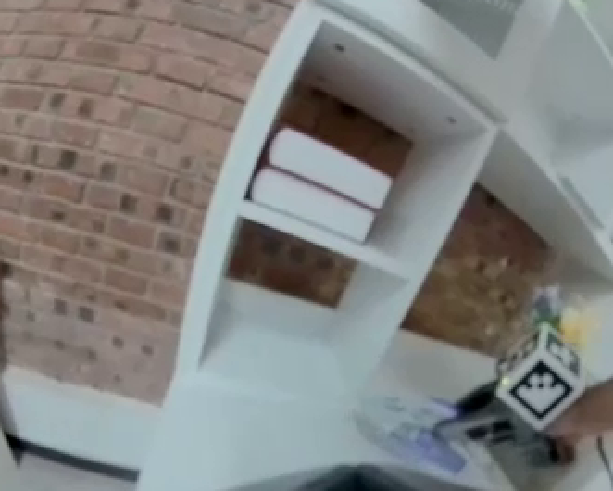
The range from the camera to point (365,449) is 32.6cm.
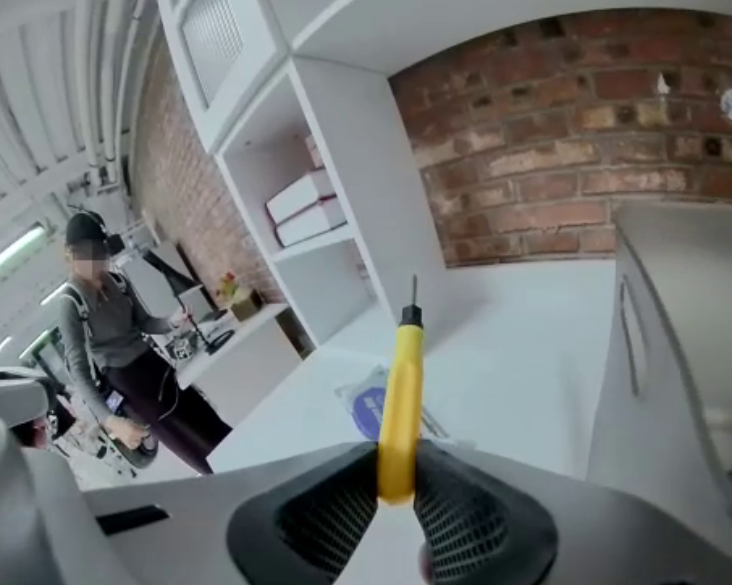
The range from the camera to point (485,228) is 51.4cm.
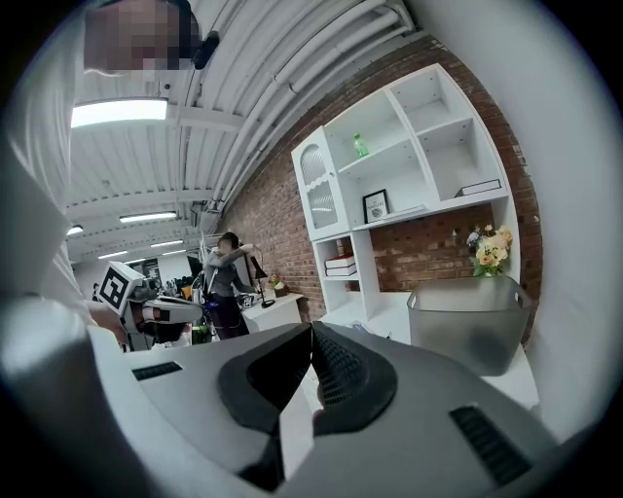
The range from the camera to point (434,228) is 68.6cm.
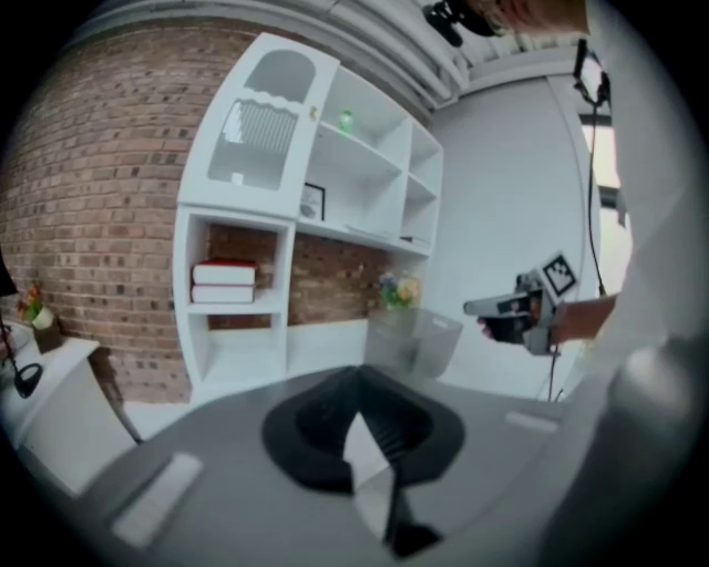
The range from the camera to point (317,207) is 64.8cm.
